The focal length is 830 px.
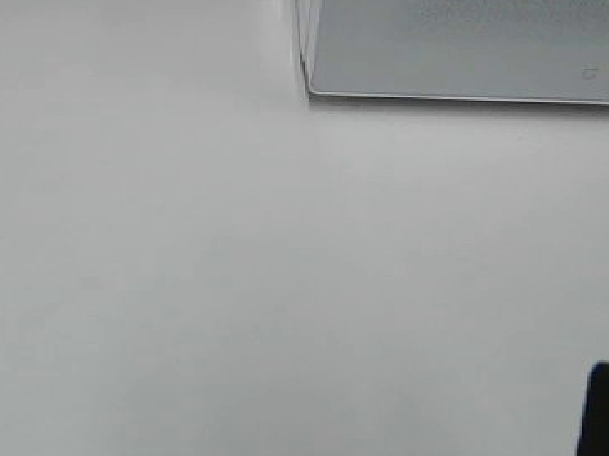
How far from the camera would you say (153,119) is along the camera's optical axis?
1.694 ft

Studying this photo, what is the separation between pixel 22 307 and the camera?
0.415 metres

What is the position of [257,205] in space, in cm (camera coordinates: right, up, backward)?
(-2.7, 1.3, -47.8)

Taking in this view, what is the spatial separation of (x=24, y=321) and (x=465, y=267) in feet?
0.764

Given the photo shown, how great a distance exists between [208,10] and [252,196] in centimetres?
18.5

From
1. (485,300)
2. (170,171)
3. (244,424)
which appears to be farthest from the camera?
(170,171)

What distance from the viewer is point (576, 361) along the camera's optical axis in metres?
0.423

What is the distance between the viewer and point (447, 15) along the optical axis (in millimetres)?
471

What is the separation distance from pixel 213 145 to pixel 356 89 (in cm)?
9.5

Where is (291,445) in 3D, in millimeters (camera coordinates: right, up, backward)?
(-6, -100, -383)

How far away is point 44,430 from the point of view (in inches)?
14.70

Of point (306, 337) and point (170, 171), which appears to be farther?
point (170, 171)

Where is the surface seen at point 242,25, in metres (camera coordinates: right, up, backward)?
(-0.044, 0.144, -0.587)

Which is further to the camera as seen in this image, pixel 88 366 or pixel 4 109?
pixel 4 109

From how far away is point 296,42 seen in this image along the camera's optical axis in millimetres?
579

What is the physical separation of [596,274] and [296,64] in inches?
9.31

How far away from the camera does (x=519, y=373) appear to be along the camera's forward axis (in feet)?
1.364

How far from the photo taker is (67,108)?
516 millimetres

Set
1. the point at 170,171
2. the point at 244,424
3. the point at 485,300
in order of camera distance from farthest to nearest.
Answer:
the point at 170,171 → the point at 485,300 → the point at 244,424

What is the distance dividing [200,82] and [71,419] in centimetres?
25.1

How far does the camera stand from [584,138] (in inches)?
20.96

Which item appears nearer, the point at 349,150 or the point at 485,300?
the point at 485,300

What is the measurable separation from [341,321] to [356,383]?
3.7cm
